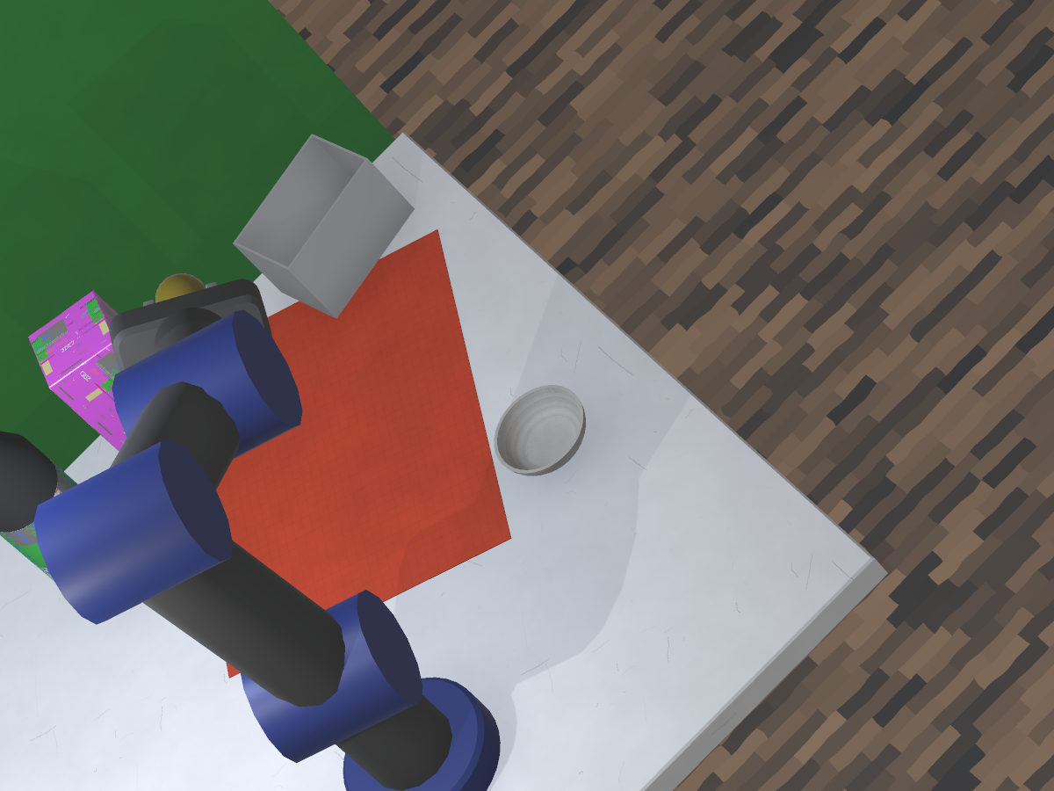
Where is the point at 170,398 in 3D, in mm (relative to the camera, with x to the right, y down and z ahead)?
(-266, 2, 3393)

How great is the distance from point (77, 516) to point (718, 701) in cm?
57.6

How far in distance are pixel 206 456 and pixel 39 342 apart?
55.2 centimetres

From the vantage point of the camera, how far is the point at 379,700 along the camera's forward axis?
3.52 m

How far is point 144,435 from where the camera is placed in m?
3.36

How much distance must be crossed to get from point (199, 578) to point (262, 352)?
20.2cm

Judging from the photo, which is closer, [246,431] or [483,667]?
[246,431]

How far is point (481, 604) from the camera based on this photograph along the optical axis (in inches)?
147.43

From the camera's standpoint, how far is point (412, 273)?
397.4cm

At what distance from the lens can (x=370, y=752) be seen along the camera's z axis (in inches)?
141.28

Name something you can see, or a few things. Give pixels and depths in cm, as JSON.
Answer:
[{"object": "bin", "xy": [324, 226], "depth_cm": 394.4}]

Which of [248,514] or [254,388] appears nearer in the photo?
[254,388]

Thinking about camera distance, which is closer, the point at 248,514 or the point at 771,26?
the point at 248,514

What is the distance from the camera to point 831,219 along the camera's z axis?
4.61 m

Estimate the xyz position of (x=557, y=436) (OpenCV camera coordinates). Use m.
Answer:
(0.025, 0.034, 3.793)

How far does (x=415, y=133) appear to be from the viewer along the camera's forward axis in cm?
496.2

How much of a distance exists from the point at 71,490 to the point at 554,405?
60.6cm

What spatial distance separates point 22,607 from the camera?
13.119ft
